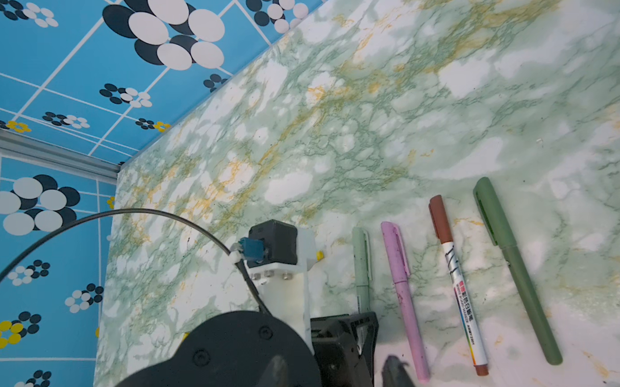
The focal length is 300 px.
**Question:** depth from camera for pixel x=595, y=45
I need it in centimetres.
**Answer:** 23.3

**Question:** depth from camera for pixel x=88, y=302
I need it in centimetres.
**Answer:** 69.7

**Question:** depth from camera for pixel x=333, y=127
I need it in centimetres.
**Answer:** 37.6

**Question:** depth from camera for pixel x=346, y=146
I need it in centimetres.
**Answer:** 35.7

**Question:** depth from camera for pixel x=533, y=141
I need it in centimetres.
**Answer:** 24.2

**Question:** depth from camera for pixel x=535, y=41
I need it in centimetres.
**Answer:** 26.1

